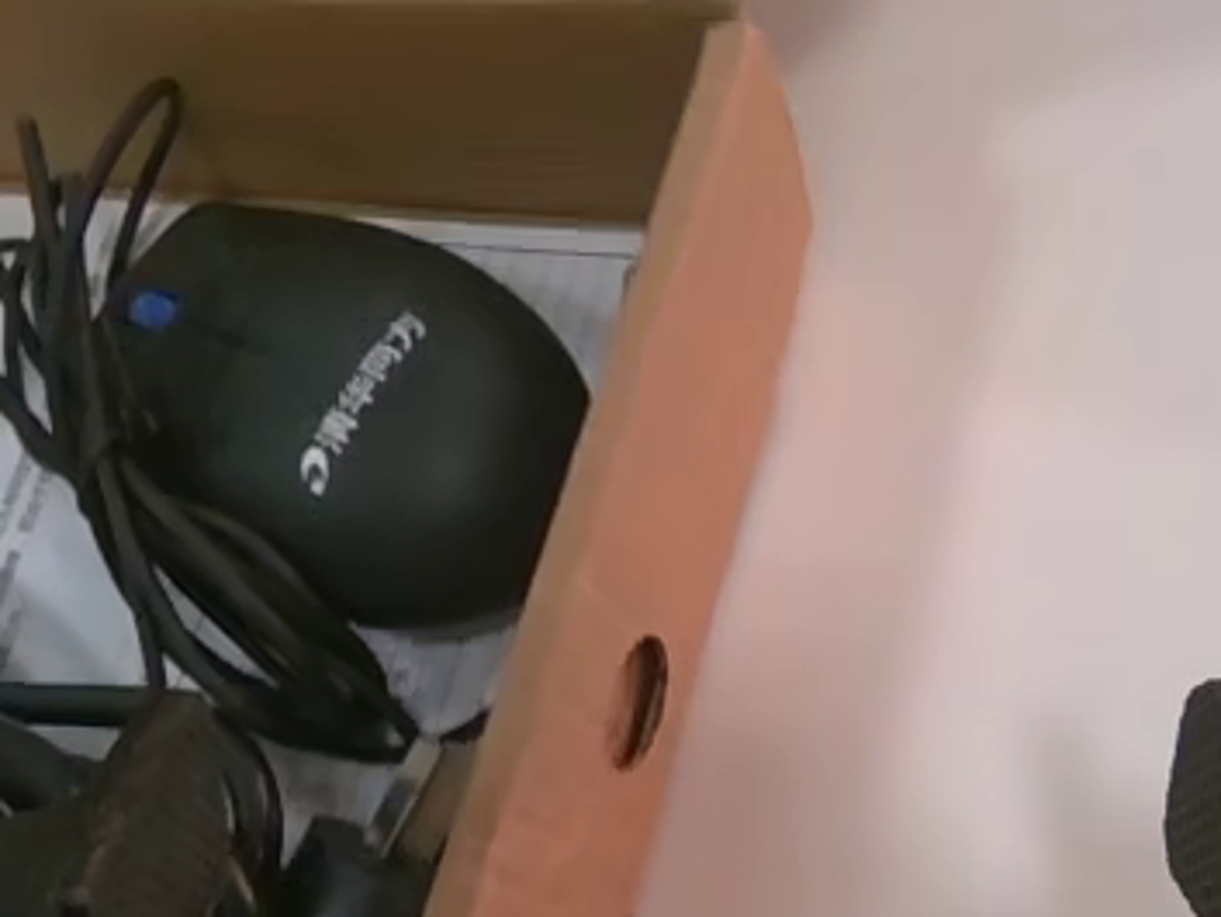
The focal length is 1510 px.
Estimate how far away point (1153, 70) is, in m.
0.226
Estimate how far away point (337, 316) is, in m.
0.224
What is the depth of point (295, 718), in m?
0.223
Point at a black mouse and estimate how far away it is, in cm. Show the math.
Location: (354, 378)
Edge pixels: (255, 531), (454, 257)
Apparent size = √((454 − 255)² + (531 − 257)²) = 339 px
True size ≈ 5.1 cm
Depth = focal length × true size ÷ apparent size = 1510 × 5.1 ÷ 339 = 22.7 cm
